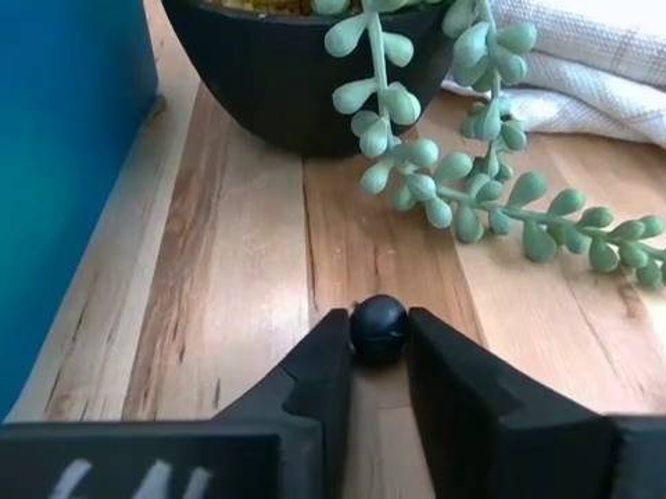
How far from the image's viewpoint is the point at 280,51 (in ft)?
0.386

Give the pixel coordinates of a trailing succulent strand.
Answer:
[498,208]

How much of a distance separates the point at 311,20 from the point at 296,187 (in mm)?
56

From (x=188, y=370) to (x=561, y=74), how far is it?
155 millimetres

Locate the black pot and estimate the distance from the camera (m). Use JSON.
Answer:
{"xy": [278, 83], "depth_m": 0.127}

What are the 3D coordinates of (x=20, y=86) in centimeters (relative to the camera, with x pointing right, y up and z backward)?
(-6.9, 3.6, -9.9)

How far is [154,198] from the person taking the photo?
5.98 inches

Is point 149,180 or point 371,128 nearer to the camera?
point 371,128

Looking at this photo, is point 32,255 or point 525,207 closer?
point 32,255

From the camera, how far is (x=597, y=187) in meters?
0.146

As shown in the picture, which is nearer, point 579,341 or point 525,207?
point 579,341

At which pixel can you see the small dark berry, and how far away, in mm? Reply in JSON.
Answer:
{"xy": [376, 318], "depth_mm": 103}

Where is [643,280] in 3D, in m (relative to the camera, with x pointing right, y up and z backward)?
(0.083, -0.008, -0.118)

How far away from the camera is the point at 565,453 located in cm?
4.2

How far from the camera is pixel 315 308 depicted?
12.0cm

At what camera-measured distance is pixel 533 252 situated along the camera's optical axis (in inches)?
4.96

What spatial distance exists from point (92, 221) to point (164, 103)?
0.075 meters

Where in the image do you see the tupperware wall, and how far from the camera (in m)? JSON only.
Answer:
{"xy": [0, 208], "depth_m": 0.095}

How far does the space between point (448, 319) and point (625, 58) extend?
10.9 cm

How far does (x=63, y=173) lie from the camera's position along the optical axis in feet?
0.391

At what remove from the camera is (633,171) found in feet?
0.494
